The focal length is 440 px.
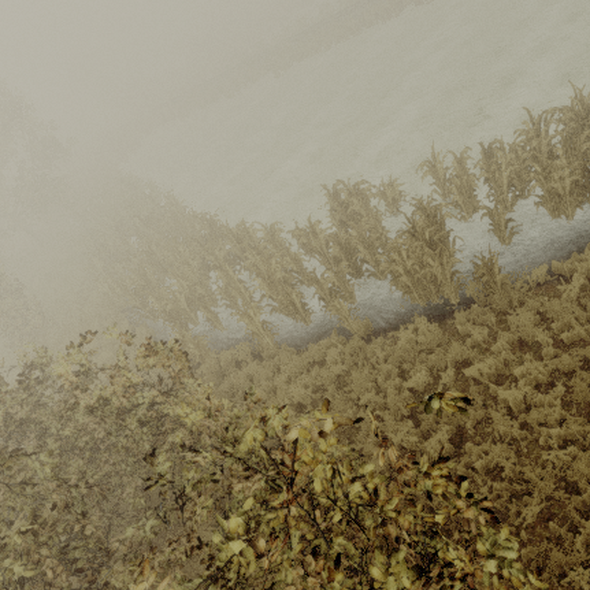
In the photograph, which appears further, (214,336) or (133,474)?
(214,336)

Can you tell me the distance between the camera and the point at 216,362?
1239 centimetres

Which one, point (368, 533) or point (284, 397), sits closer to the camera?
point (368, 533)

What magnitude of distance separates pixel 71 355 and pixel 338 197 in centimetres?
937

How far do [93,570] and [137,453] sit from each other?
5.84 ft

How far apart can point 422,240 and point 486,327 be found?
88.5 inches

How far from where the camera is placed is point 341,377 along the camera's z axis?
974 centimetres

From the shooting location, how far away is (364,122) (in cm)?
2097

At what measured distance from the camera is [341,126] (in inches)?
873

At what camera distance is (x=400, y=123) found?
61.7 feet

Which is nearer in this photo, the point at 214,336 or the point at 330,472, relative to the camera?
the point at 330,472

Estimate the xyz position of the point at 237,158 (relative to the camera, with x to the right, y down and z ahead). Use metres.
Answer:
(-3.43, -8.38, 27.40)

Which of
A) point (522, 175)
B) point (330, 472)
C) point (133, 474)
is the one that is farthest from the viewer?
point (522, 175)

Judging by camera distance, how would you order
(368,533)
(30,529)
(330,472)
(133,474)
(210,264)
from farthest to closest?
(210,264) → (133,474) → (30,529) → (368,533) → (330,472)

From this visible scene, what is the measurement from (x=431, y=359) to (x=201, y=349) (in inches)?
247

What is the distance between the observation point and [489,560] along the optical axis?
116 inches

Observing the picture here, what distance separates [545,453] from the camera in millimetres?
6136

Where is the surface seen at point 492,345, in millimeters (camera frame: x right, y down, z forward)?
(3830, 983, 8180)

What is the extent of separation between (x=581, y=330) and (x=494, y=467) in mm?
2770

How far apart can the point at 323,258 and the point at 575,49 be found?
12678 mm
